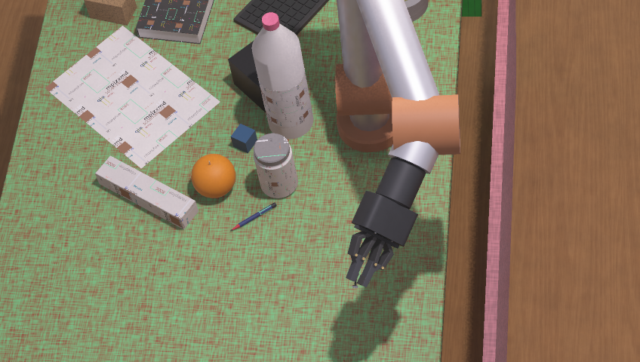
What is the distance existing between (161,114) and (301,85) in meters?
0.330

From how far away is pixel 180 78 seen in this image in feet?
10.460

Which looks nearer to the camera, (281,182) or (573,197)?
(281,182)

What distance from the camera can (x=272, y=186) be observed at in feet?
9.732

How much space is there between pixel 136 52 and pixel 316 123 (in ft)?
1.374

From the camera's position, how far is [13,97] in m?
3.992

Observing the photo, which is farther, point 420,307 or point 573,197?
point 573,197

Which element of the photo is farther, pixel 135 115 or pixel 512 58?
pixel 512 58

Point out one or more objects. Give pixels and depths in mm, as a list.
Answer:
- bottle (282, 79): 2921 mm
- jar (275, 165): 2913 mm

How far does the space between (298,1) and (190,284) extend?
67.1 cm

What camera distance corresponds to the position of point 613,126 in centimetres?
375.6

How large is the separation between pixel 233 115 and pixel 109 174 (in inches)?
10.84

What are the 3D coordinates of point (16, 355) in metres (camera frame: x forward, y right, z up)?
(2.876, -0.545, -0.314)

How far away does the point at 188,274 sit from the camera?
9.624ft

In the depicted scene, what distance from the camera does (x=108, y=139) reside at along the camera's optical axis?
3.122 metres

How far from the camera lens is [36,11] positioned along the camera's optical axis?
4.142 m

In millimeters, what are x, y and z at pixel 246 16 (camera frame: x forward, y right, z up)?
(3237, -149, 334)

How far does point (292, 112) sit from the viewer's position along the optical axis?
300.9cm
